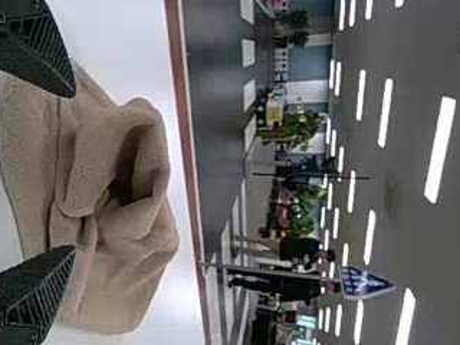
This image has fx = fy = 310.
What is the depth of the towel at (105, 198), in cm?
29.4
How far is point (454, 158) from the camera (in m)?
3.368
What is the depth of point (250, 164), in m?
7.263
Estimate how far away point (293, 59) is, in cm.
1196.7
